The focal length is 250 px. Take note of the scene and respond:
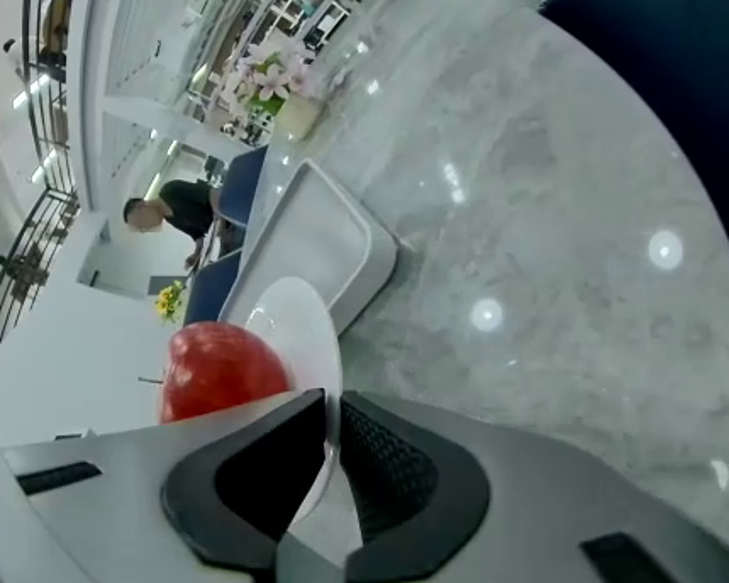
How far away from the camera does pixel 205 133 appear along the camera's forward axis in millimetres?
1803

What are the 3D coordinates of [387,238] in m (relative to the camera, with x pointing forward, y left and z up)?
(0.199, -0.018, 0.042)

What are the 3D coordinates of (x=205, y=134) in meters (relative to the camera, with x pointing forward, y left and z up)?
(1.807, 1.407, 1.409)

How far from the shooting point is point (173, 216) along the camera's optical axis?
3.944ft

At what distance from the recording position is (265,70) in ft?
1.108

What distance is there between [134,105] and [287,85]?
2.441 meters

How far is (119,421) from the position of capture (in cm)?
164.6

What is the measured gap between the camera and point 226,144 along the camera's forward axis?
6.360ft

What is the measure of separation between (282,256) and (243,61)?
38.8cm

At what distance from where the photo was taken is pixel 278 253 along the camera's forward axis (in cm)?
37.5

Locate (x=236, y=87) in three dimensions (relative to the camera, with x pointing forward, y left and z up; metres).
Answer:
(0.358, 0.231, 0.380)

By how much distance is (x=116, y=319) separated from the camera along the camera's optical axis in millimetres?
1887

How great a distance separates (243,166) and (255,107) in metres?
0.405

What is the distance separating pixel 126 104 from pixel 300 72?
250.4 cm

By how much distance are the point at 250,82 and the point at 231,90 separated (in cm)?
4.8

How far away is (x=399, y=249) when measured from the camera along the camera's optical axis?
20.5cm

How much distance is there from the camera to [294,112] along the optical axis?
0.412 m
